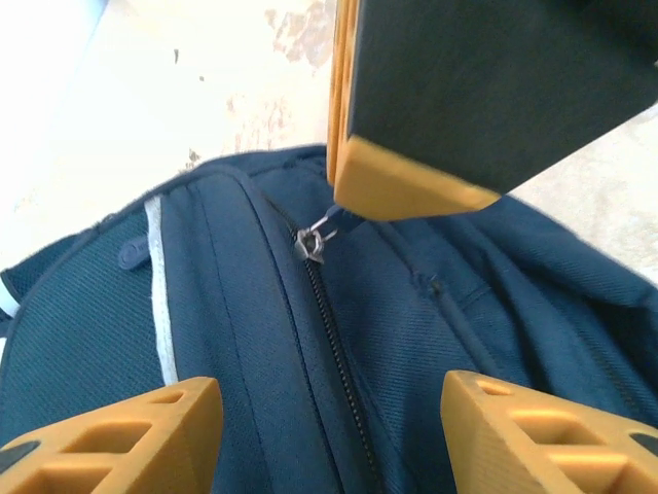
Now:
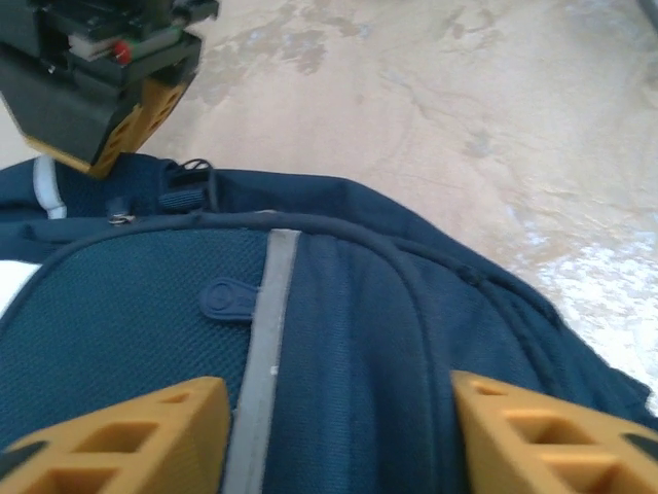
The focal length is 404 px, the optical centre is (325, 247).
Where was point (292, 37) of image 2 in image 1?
out of view
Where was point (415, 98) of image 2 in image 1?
hidden
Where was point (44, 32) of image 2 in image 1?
moved
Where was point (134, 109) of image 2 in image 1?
moved
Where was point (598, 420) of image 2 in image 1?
on the gripper
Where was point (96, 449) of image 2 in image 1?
on the gripper
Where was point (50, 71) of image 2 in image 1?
moved
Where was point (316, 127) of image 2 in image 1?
hidden
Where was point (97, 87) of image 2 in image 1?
moved
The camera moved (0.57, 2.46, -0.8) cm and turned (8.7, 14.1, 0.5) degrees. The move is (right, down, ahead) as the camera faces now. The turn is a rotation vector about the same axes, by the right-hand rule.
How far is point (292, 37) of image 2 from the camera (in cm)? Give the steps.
Same point in image 1: out of view, so can't triangulate
Depth by eye ≈ 34.5 cm
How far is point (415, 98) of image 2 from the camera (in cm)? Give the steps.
Same point in image 1: hidden, so can't triangulate
Depth by eye ≈ 26.8 cm
